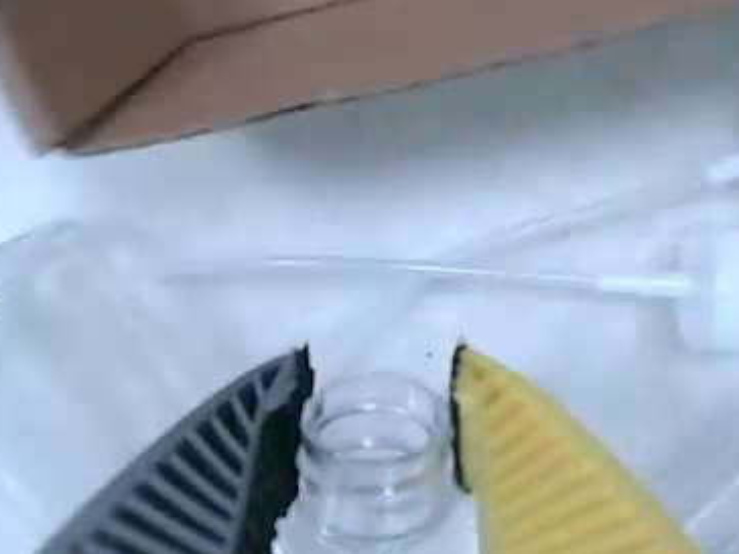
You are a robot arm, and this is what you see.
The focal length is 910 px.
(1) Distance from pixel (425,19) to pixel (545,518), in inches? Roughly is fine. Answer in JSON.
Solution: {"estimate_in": 3}
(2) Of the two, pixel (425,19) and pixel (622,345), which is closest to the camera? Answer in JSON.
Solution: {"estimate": "pixel (425,19)"}
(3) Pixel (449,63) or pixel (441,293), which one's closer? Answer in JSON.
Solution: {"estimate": "pixel (449,63)"}
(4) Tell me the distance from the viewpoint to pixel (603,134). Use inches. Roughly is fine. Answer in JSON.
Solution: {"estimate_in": 6}
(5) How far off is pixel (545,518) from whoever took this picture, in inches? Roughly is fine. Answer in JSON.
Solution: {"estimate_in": 4}
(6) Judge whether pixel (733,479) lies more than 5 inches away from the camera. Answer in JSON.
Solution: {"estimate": true}
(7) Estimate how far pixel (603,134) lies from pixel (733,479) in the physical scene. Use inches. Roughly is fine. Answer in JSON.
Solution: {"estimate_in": 3}
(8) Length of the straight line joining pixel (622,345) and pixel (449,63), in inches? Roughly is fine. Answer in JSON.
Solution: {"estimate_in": 3}
